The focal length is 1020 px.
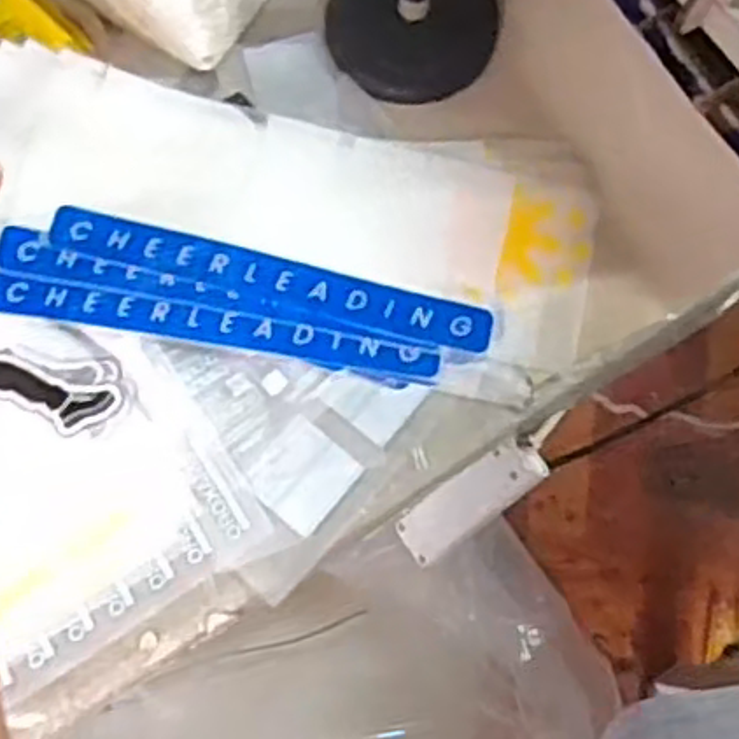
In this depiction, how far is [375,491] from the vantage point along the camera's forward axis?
575mm

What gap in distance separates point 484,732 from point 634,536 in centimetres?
54.4

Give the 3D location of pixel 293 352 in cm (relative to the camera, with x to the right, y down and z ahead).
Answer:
(-4.4, -1.0, 59.0)

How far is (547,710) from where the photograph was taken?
85.0 centimetres

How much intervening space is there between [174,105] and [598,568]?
951 mm

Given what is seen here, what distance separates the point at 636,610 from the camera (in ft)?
4.410

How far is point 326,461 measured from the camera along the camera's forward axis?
0.575 metres

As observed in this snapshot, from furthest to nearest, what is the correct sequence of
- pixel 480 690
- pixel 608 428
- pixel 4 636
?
pixel 608 428 → pixel 480 690 → pixel 4 636

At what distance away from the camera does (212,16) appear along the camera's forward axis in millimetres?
575

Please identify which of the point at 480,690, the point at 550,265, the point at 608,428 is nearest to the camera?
the point at 550,265

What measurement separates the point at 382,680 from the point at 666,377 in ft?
2.165

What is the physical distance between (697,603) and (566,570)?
0.556 feet

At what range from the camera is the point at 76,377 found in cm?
58.0

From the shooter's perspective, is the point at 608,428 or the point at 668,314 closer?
the point at 668,314

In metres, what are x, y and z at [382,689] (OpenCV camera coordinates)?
(0.011, 0.278, 0.917)

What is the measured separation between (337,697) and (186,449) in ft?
1.398

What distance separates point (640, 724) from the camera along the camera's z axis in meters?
0.477

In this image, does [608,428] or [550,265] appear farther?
[608,428]

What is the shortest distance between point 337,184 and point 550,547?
33.64 inches

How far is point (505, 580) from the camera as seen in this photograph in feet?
2.871

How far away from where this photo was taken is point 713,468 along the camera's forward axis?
1.383m

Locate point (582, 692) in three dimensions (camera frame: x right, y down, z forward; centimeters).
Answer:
(17.0, 25.9, 85.3)

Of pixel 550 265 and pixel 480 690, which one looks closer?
pixel 550 265
